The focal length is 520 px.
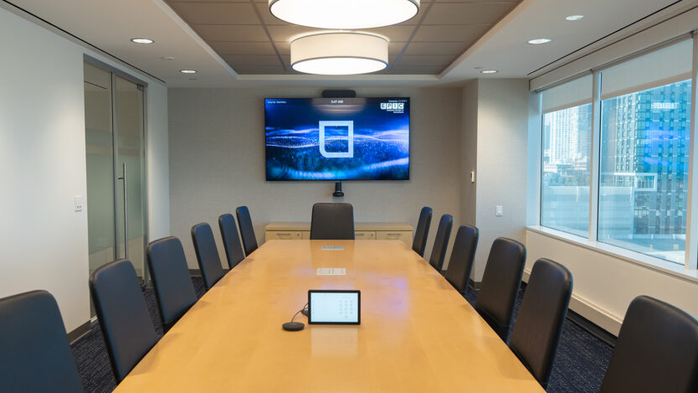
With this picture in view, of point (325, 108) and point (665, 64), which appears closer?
point (665, 64)

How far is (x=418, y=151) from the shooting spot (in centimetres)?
746

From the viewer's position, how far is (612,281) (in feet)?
15.8

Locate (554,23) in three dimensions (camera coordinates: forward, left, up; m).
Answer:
(4.13, -1.59, 1.34)

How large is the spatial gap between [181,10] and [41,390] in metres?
3.18

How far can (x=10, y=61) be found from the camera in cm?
372

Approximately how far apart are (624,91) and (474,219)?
238cm

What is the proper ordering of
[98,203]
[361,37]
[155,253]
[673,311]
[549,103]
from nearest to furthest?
1. [673,311]
2. [155,253]
3. [361,37]
4. [98,203]
5. [549,103]

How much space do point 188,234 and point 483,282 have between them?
5.30 m

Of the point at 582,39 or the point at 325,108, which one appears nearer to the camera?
the point at 582,39

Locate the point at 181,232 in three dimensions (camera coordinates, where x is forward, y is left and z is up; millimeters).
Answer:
(7436, 2409, -517)

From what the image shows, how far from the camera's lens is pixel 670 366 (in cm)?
143

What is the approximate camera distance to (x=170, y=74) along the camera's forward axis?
6252 mm

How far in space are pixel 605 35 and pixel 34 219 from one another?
16.2 feet

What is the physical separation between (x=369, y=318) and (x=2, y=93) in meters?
3.07

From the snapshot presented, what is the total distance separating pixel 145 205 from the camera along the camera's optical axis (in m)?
6.58

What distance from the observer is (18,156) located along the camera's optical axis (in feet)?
12.4

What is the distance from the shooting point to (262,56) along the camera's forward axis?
5782 millimetres

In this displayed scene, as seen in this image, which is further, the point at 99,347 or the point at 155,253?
the point at 99,347

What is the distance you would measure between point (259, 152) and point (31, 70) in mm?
3653

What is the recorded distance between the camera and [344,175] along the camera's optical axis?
7.39 meters

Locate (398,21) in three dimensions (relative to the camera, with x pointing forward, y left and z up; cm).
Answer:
(308, -29, 102)

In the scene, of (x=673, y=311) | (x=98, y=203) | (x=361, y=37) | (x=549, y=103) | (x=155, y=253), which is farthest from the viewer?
(x=549, y=103)
